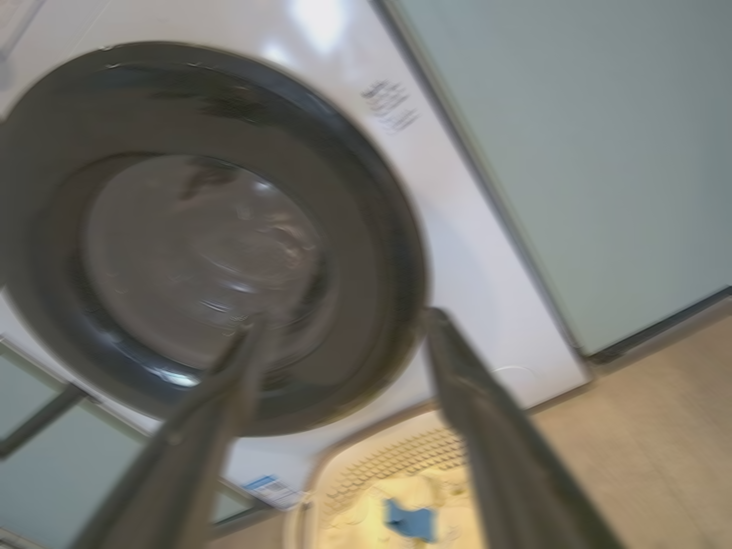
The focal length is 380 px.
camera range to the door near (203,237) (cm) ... 41.2
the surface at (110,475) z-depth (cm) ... 63.0
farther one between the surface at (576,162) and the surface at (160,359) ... surface at (160,359)
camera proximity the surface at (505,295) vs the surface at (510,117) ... surface at (510,117)
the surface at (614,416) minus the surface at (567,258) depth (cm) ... 9.0
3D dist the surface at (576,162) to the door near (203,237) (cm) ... 40.0
